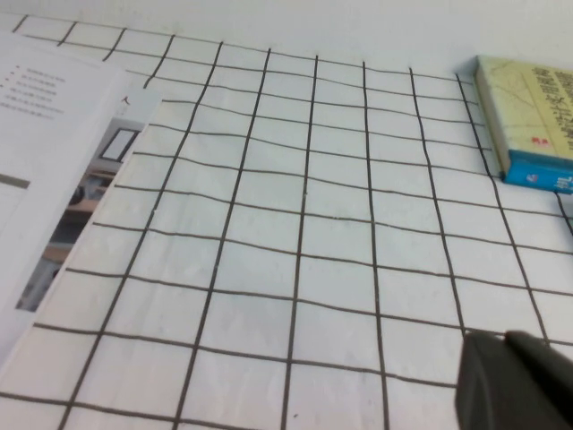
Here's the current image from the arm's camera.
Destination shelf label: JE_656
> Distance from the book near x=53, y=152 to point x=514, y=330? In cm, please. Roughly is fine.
31
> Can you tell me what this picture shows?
A white surface with a dark grid pattern has printed papers on the left, a yellow and blue item with printed characters at the upper right, and a dark object poking in at the lower right corner.
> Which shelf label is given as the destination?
JE_656
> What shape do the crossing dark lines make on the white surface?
Rough squares or rectangles
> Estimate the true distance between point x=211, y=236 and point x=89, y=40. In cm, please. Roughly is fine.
29
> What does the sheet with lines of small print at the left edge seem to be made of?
It seems to be made of paper.
